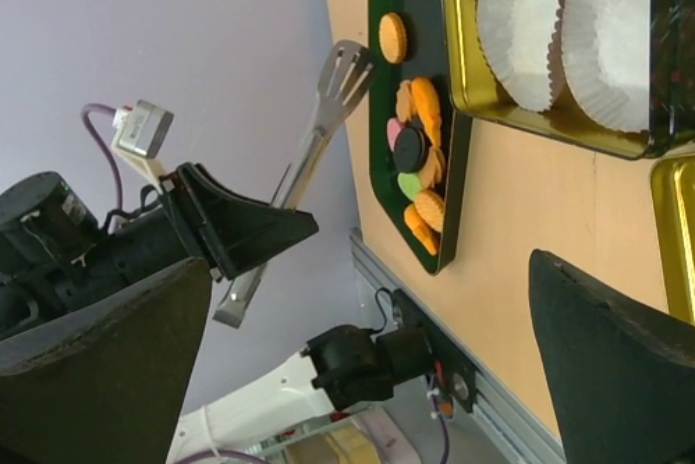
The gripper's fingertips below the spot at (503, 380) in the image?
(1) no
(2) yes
1
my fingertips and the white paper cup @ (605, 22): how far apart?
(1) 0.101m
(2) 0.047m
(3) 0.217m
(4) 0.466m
3
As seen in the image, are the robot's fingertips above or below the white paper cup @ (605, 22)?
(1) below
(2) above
1
